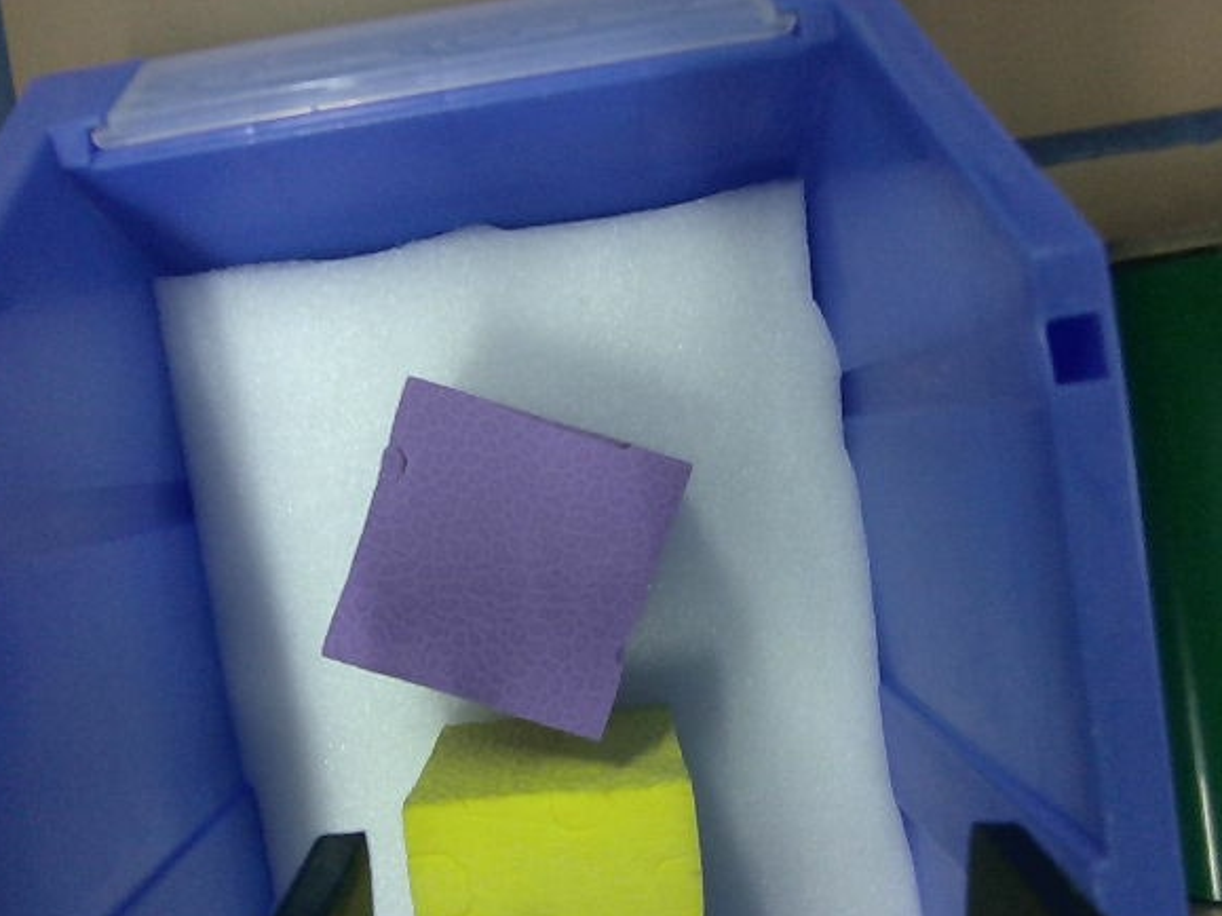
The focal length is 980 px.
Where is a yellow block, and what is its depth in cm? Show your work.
Pixel: (554, 860)
Endpoints: (411, 879), (699, 855)
Apparent span = sqrt((699 - 411)^2 + (879 - 855)^2) = 289 px
Physical span: about 6.0 cm
Depth = focal length * physical span / apparent span = 980 * 6.0 / 289 = 20.3 cm
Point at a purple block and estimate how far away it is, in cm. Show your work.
Pixel: (507, 554)
Endpoints: (368, 516), (644, 602)
Apparent span = sqrt((644 - 368)^2 + (602 - 516)^2) = 289 px
Physical span: about 6.0 cm
Depth = focal length * physical span / apparent span = 980 * 6.0 / 289 = 20.3 cm
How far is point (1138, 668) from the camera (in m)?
0.150
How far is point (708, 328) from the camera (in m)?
0.253
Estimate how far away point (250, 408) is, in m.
0.253
